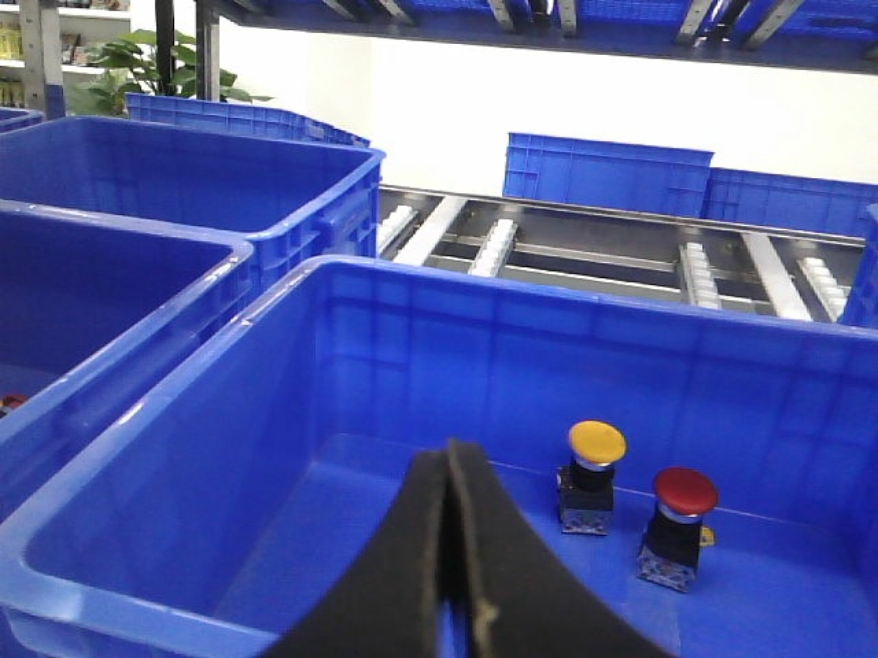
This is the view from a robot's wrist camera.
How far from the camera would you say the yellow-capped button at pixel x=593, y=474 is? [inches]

16.8

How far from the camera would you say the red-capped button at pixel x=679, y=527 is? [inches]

15.5

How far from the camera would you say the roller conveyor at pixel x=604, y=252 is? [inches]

38.6

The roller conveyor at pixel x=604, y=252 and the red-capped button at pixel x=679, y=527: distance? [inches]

24.9

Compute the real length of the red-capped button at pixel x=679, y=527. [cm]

7.6

